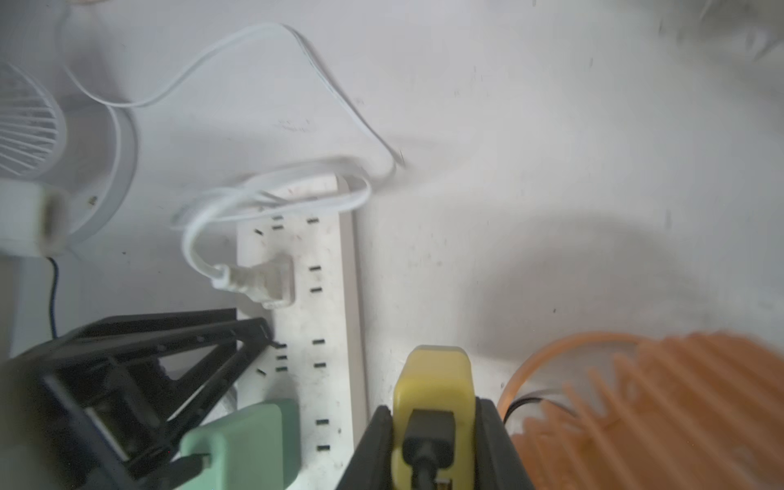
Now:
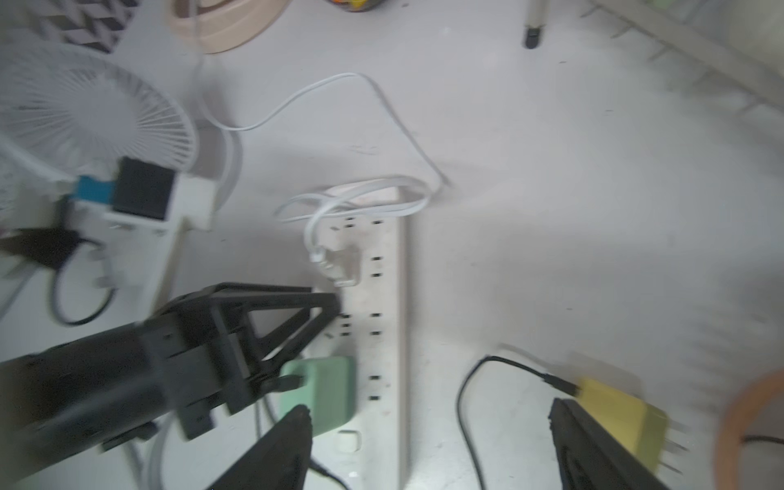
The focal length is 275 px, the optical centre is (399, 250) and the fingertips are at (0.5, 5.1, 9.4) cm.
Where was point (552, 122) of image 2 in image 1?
[525, 80]
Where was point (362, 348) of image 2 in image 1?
[304, 386]
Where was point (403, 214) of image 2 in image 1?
[345, 209]
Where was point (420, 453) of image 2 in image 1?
out of view
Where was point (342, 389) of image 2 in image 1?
[278, 447]
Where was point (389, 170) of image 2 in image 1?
[329, 149]
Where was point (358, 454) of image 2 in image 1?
out of view
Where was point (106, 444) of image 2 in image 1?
out of view
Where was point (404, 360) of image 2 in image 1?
[360, 392]
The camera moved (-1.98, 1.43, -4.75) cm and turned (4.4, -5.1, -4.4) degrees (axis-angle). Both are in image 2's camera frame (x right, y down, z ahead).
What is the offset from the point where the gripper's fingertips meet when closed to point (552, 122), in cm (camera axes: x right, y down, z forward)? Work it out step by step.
Same point in image 1: (525, 80)
Lens distortion: small
With the camera's turn undone = (525, 80) rotated by (-4.4, 5.1, 4.4) degrees = (562, 112)
Shift in x = 562 - 552 = 10 px
Pixels from centre = 562 - 399 = 163 px
Depth = (focal length * move right - pixels from centre * move ahead) / shift = (275 * (-1.98) - 163 * (-4.75)) / 10 = (-544.5 - (-774.25)) / 10 = 229.75 / 10 = 23.0 cm
Right of the camera ~ 12.8 cm
Down from the camera ~ -10.0 cm
Offset = (right, down, depth) - fingertips = (12.8, -10.0, 23.0) - (0.5, 5.1, 9.4) = (12.3, -15.1, 13.6) cm
If I closed now, would that point be between the fingertips? no
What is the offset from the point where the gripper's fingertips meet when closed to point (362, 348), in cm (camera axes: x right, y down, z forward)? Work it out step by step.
Same point in image 1: (304, 386)
Lens distortion: small
With the camera's turn undone = (304, 386) rotated by (-4.4, 5.1, 4.4) degrees = (316, 402)
Shift in y = 402 - 348 = 54 px
Pixels from centre = 402 - 250 = 152 px
Depth = (focal length * move down - pixels from centre * move ahead) / shift = (275 * 1.43 - 152 * (-4.75)) / 54 = (393.25 - (-722)) / 54 = 1115.25 / 54 = 20.7 cm
Right of the camera ~ -2.8 cm
Down from the camera ~ 6.9 cm
Offset = (right, down, depth) - fingertips = (-2.8, 6.9, 20.7) - (0.5, 5.1, 9.4) = (-3.3, 1.8, 11.3) cm
If I closed now, would that point be between the fingertips? no
